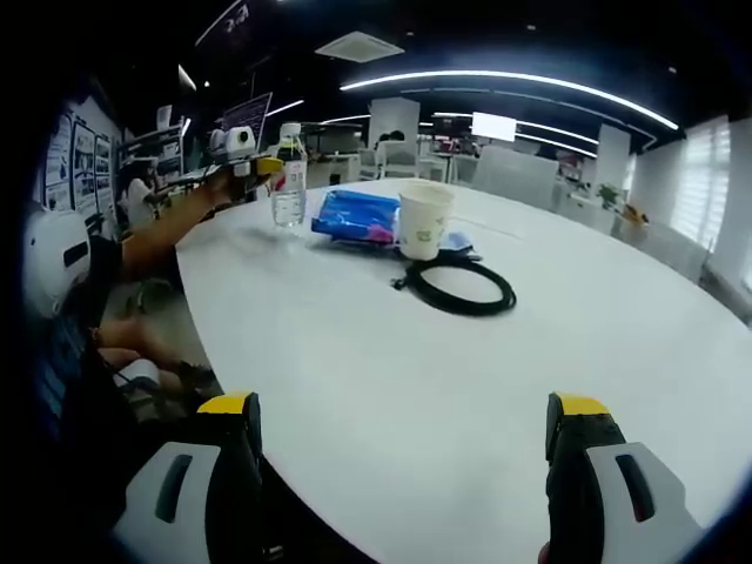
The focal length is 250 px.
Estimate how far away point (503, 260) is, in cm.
41.0
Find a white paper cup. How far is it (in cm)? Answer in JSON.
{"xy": [416, 243], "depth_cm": 31.1}
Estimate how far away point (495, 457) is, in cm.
12.7
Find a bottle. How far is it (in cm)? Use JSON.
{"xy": [288, 194], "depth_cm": 36.6}
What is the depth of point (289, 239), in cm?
41.5
